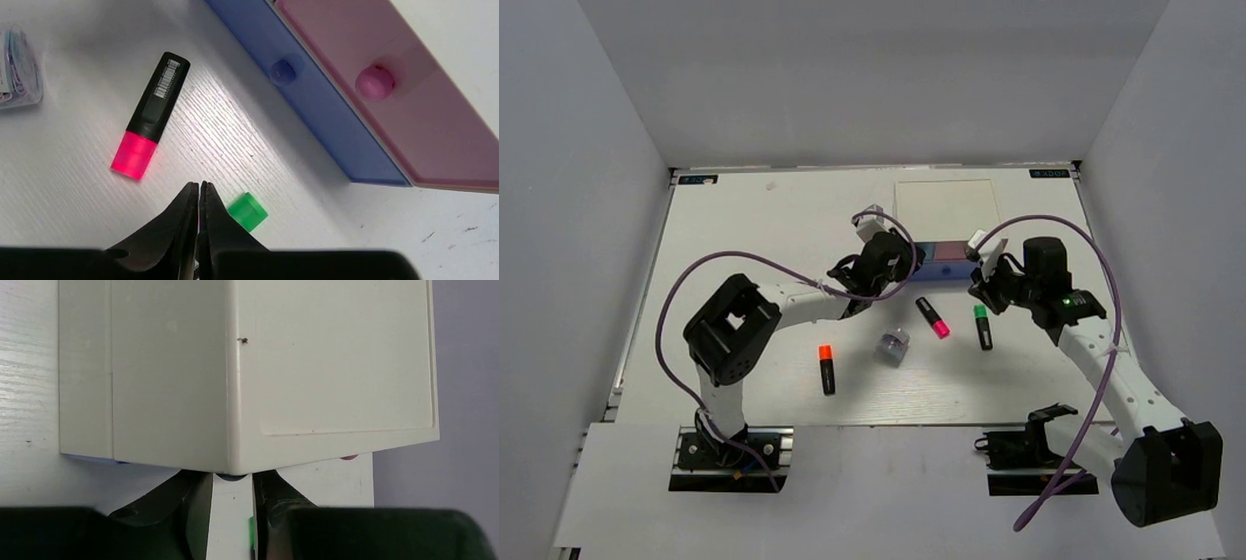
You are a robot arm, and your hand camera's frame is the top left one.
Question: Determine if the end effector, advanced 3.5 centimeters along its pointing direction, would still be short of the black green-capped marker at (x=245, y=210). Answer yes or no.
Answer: Yes.

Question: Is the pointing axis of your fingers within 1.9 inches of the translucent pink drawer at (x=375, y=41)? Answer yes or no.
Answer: No.

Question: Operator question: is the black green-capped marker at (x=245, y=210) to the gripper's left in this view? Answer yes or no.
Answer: No.

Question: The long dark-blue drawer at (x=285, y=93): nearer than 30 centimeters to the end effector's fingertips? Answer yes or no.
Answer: Yes.

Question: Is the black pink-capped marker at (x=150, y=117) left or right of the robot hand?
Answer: left

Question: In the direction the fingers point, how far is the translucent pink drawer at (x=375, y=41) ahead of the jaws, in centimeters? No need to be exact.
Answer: 7

